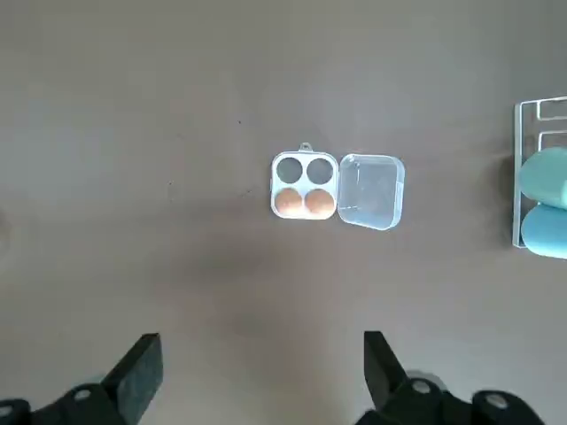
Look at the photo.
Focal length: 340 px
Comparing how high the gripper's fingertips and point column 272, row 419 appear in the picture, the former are higher.
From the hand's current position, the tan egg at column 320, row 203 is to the right.
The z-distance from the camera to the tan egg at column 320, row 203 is 52.2cm.
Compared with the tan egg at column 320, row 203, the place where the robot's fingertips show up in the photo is lower.
